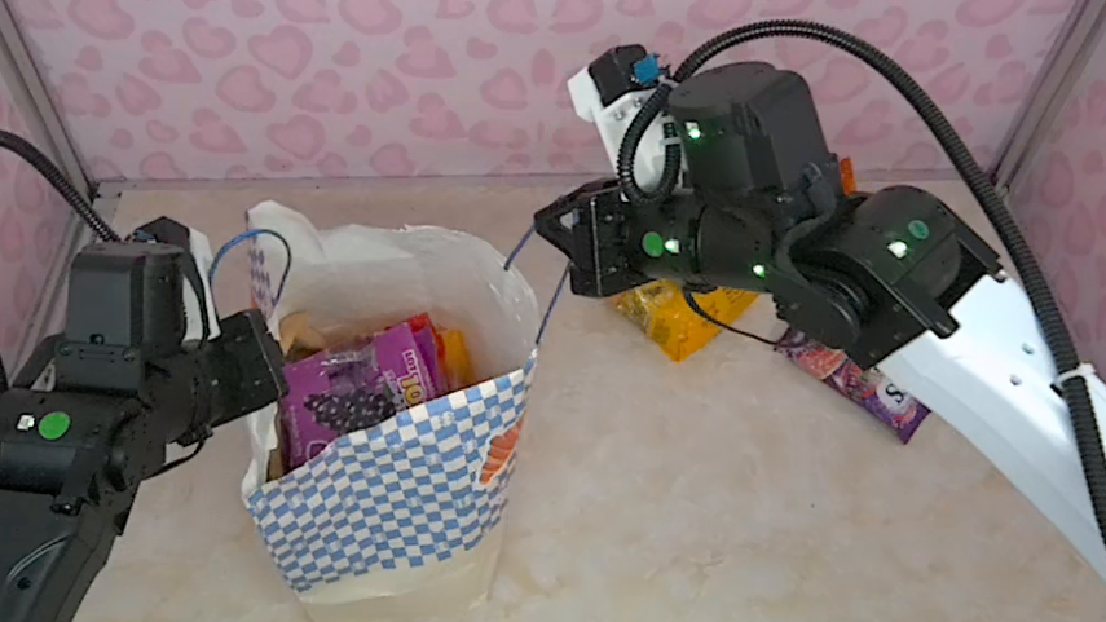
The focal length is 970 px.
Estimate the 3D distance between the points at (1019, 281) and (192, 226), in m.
0.518
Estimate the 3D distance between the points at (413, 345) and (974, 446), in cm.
44.0
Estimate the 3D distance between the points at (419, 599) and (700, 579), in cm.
27.2
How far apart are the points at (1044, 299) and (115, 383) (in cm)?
48.3
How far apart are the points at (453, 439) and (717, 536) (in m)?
0.356
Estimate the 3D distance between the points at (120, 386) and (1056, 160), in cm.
111.9
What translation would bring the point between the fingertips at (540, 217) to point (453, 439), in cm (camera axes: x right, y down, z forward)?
-6.2, 16.2, 3.3
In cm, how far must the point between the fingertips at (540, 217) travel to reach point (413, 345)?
18.1
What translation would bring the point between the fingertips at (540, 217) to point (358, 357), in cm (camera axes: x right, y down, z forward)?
-14.7, 11.2, 14.2
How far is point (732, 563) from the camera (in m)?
0.916
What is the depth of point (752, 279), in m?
0.528
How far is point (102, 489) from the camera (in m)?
0.485
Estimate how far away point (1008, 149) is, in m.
1.224
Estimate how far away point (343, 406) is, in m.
0.809
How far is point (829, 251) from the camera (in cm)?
47.2
